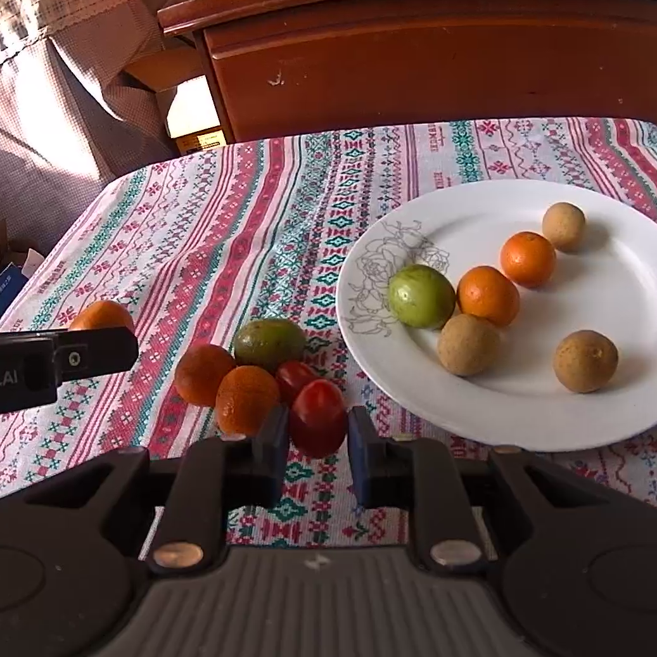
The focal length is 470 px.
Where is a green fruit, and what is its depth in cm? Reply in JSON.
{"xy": [420, 297], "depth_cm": 21.2}
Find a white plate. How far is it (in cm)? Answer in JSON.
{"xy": [639, 285], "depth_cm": 21.4}
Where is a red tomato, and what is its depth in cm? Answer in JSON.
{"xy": [318, 417], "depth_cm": 13.4}
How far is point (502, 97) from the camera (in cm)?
36.4
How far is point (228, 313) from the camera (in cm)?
27.6
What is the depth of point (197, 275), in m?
0.313
